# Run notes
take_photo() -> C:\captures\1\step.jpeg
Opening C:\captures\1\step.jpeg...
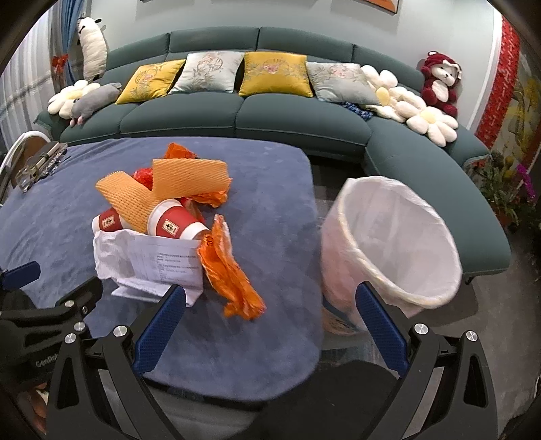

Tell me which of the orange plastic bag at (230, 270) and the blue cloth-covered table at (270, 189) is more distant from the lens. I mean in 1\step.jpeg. the blue cloth-covered table
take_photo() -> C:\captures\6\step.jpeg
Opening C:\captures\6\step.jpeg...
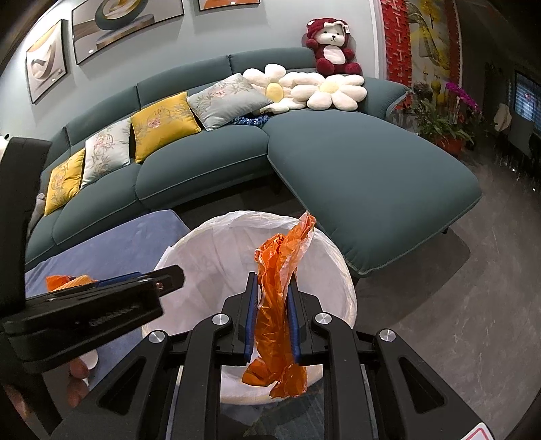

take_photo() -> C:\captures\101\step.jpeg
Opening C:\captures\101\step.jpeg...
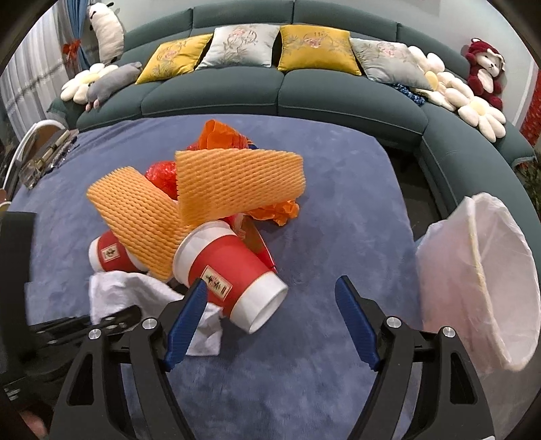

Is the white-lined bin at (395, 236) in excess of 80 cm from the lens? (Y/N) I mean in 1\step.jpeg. N
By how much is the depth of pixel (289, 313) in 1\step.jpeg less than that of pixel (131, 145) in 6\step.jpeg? 79.1 cm
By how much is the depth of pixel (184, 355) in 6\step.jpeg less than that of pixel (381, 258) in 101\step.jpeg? 16.5 cm
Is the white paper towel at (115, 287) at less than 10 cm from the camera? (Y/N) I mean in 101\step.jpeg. N
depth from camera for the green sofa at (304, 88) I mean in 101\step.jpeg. around 72.8 cm
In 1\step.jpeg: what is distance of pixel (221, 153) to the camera around 51.1 cm
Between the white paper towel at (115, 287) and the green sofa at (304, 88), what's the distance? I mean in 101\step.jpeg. around 90.5 cm
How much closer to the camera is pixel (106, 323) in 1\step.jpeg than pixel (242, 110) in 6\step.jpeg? 84.6 cm
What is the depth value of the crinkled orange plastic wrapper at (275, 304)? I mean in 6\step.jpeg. around 10.7 cm
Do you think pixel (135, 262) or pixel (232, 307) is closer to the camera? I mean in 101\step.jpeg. pixel (232, 307)
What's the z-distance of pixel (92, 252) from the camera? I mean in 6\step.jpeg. around 43.1 cm
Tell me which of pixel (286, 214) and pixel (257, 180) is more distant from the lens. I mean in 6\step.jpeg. pixel (257, 180)
